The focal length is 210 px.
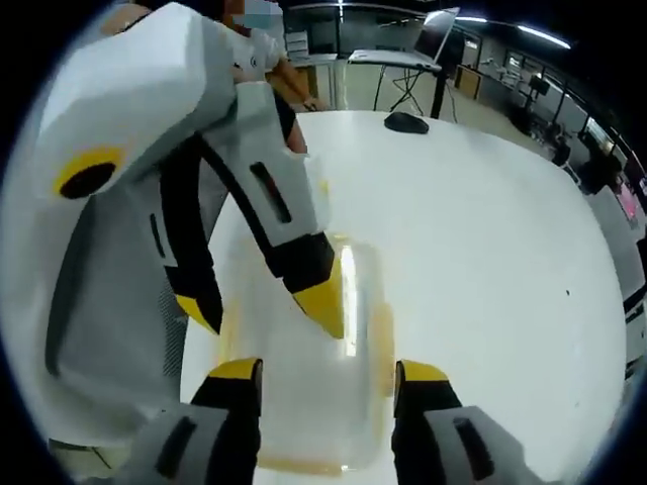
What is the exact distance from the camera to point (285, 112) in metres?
0.064

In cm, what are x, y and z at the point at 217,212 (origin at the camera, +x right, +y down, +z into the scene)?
(-18.1, -7.5, 32.4)

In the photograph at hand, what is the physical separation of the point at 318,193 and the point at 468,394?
0.794 ft

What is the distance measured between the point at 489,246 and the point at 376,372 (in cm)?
23.1

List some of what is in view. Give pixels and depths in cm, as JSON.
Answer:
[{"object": "white table", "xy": [485, 233], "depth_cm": 24.6}, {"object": "dark mouse", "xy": [406, 122], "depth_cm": 37.2}]

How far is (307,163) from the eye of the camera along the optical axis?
7.1 cm

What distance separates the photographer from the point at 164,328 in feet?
0.668

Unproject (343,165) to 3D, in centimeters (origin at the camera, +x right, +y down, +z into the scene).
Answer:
(3.1, -15.0, 32.6)

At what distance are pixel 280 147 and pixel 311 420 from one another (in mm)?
216

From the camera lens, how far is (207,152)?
6.9 cm

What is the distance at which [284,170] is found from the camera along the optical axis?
0.229 ft

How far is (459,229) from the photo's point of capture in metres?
0.252

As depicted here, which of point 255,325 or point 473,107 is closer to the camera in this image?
point 255,325

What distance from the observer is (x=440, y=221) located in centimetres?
26.0

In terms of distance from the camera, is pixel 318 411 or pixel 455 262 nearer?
pixel 318 411

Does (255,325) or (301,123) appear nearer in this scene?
(255,325)

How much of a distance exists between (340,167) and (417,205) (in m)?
0.137

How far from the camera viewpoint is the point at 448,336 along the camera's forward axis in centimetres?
18.7
